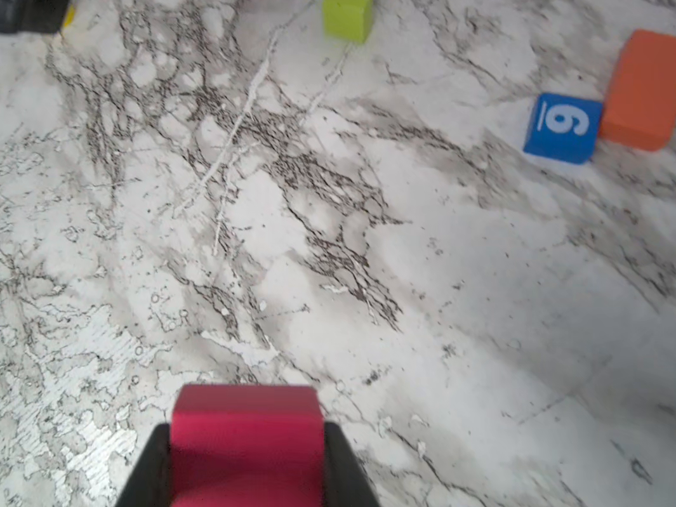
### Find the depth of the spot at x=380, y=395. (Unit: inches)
9.4 in.

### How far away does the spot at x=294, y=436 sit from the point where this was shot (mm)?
87 mm.

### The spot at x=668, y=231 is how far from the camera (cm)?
25.4 cm.

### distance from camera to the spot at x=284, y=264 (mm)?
259 mm.

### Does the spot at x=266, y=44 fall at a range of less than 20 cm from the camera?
No.

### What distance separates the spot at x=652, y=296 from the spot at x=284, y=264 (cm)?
18.3 cm.

